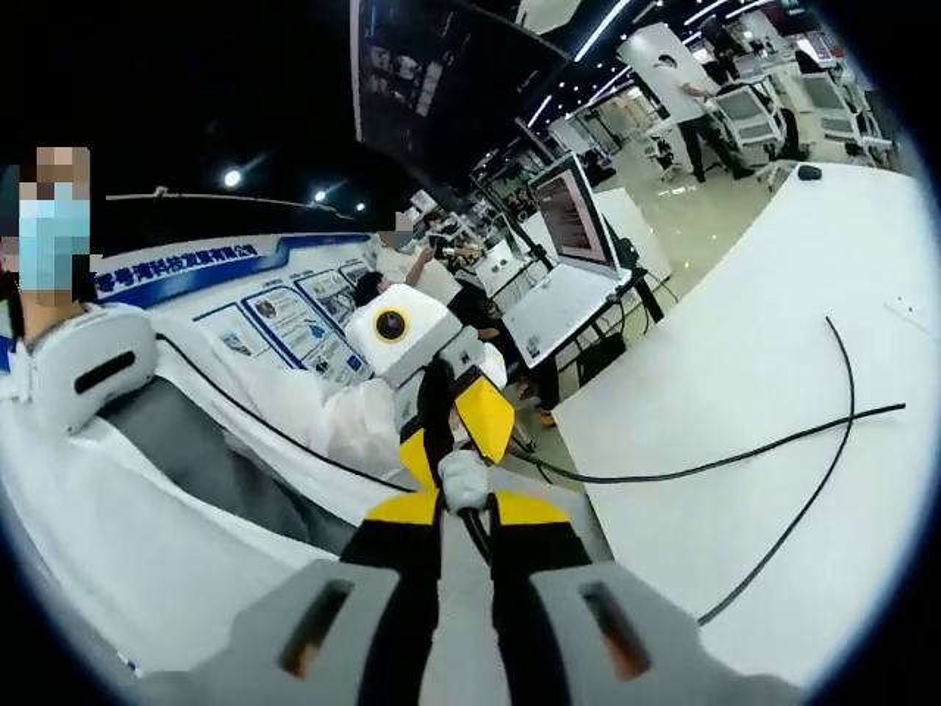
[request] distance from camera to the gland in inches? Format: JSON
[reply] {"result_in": 4.7}
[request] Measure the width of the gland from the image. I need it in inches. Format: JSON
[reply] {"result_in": 0.8}
